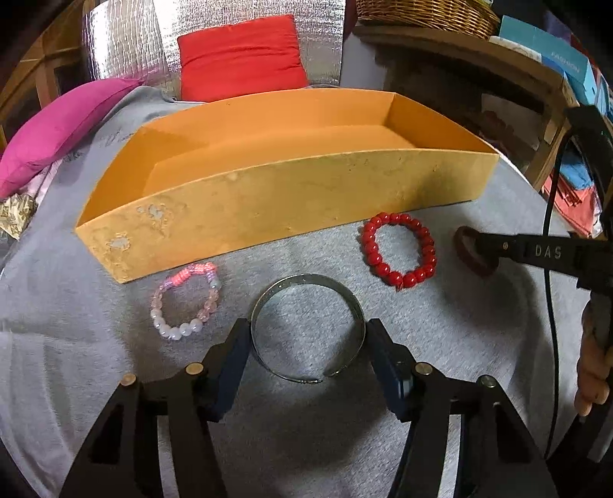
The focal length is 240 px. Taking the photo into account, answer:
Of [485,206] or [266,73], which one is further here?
[266,73]

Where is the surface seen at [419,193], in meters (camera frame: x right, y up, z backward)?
(0.091, 0.056, -0.167)

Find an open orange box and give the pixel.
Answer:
(267, 202)

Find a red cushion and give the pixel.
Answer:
(241, 57)

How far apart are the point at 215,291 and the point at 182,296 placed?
0.083 feet

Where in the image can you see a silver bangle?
(308, 327)

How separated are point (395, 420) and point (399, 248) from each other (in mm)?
113

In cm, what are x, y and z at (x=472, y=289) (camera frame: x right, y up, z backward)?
(12.0, -1.9, -13.8)

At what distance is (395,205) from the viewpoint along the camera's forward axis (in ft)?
0.56

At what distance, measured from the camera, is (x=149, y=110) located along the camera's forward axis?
1.135 feet

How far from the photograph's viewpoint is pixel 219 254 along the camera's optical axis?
0.15 m

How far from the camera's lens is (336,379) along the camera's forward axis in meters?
0.11

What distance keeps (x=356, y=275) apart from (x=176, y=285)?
0.389 ft

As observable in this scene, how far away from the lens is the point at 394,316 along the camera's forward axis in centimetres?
12.8

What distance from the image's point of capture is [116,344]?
113mm

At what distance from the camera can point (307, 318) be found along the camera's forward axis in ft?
0.42

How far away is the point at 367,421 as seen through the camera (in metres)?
0.09

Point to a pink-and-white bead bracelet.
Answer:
(187, 302)

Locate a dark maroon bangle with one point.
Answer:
[473,256]

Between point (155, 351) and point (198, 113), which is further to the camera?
point (198, 113)

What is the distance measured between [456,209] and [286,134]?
0.737 feet

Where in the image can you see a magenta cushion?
(61, 130)

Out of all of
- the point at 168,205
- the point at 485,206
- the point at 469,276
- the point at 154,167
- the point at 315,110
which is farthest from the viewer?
the point at 315,110
